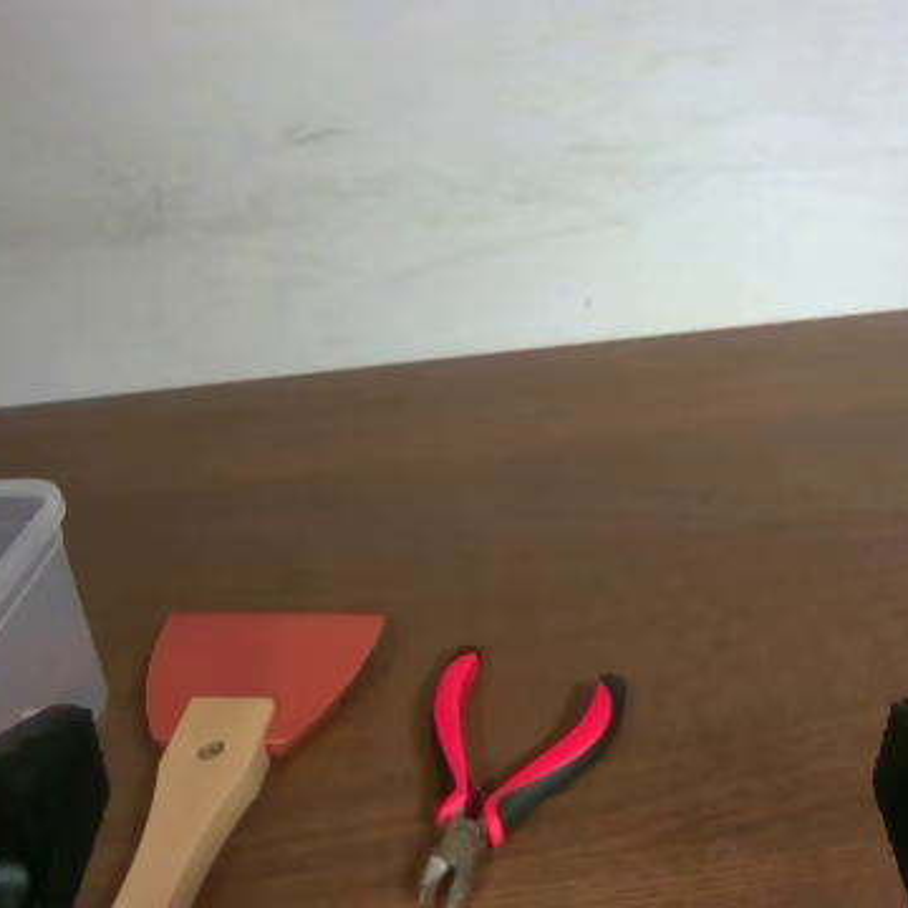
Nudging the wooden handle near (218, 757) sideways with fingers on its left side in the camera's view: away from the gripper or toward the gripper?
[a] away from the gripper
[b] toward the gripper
b
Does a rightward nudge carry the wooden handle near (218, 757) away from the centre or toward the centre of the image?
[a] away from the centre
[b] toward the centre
b
